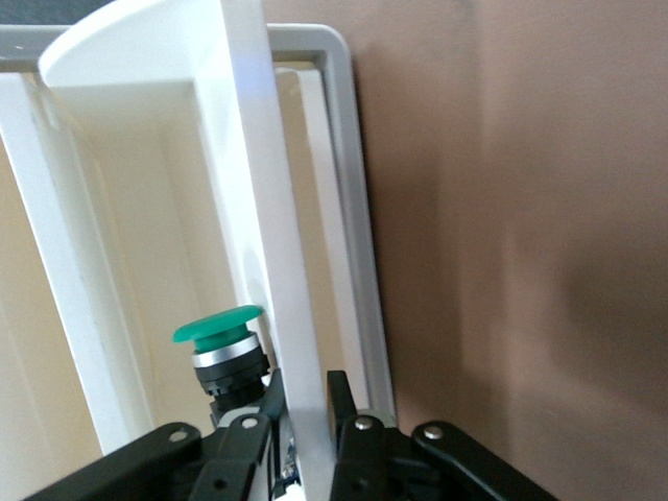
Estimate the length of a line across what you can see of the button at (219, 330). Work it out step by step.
True size ≈ 1.3 cm
Edge pixels: (214, 314), (225, 345)
Apparent size = √((225 - 214)² + (345 - 314)²) = 33 px
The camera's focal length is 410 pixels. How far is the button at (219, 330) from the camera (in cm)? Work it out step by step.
Depth = focal length × true size / apparent size = 410 × 1.3 / 33 = 16.2 cm
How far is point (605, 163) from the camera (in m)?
0.112
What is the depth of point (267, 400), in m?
0.136
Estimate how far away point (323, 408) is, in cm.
13.1
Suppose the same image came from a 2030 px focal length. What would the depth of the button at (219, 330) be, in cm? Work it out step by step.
Depth = focal length × true size / apparent size = 2030 × 1.3 / 33 = 80.0 cm
